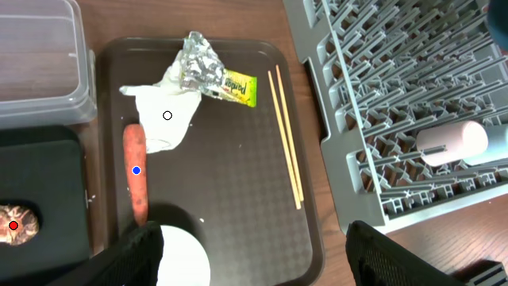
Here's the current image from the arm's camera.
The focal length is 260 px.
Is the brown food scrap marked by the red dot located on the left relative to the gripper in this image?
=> Yep
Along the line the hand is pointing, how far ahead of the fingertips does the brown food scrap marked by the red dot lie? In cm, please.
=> 14.8 centimetres
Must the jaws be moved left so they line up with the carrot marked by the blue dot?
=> Yep
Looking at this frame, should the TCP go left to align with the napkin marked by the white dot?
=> Yep
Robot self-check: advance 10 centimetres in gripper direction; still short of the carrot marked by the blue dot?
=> Yep
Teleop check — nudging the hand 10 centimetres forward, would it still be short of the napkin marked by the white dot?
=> Yep
